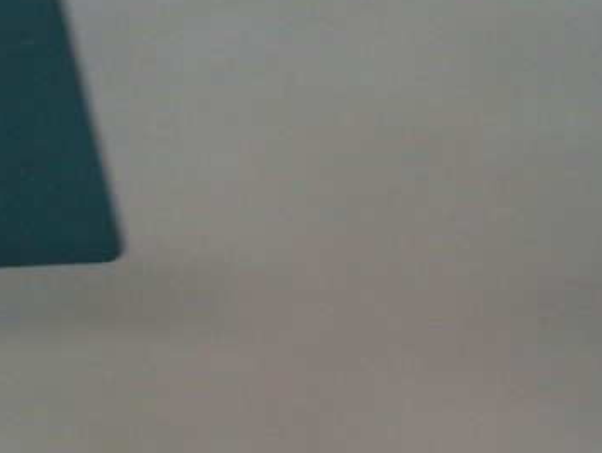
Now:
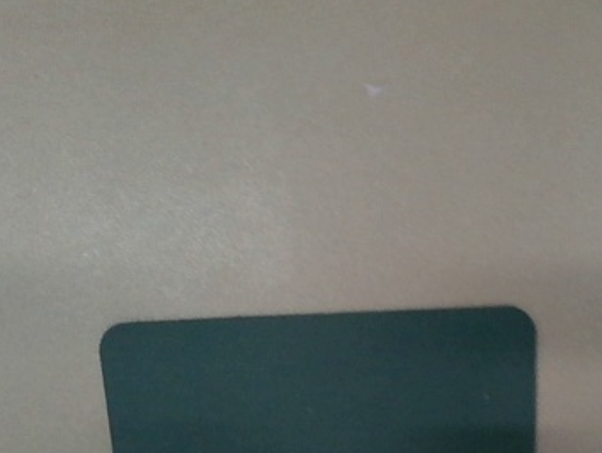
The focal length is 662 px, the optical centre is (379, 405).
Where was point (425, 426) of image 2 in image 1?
out of view
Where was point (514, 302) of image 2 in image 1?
out of view
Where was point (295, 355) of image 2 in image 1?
out of view
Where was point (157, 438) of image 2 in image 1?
out of view
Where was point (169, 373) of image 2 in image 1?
out of view
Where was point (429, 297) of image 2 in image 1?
out of view
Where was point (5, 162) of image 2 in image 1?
out of view
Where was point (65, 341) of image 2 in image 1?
out of view
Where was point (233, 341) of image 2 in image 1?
out of view
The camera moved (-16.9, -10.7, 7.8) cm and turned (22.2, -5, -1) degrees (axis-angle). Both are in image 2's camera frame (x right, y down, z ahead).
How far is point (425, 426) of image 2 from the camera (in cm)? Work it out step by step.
In image 1: out of view, so can't triangulate
Depth ≈ 24.6 cm
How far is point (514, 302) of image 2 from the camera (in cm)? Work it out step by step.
In image 1: out of view, so can't triangulate
Depth ≈ 23.6 cm
